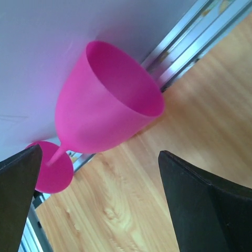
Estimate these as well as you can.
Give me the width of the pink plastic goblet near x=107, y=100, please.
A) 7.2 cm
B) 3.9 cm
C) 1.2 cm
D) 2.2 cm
A) 7.2 cm
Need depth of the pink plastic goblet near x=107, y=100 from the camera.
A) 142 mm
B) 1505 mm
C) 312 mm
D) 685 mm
A) 142 mm
